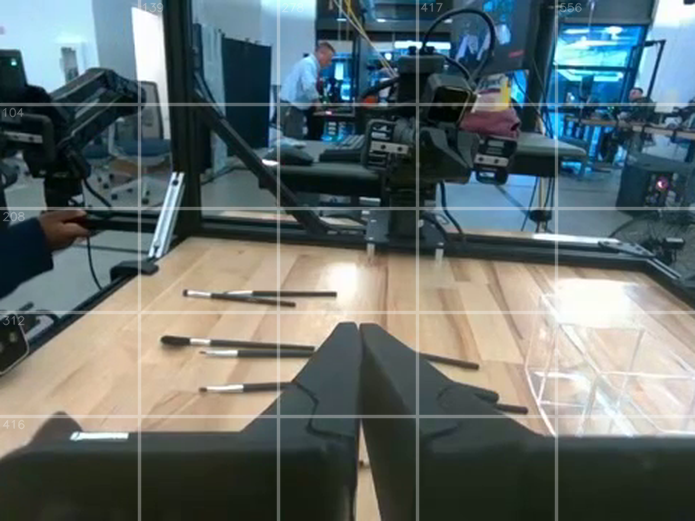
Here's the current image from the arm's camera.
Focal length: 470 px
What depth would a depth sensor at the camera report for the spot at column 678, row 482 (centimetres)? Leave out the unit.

3.8

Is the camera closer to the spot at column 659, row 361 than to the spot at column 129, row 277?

Yes

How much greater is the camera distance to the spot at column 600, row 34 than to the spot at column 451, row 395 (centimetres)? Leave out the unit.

459.4

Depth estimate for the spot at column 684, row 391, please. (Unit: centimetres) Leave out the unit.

44.4

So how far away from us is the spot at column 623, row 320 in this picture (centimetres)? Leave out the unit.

57.6

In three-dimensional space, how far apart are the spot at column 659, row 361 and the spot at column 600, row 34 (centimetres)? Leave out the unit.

520.2

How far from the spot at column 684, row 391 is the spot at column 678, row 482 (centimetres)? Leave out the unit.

50.3

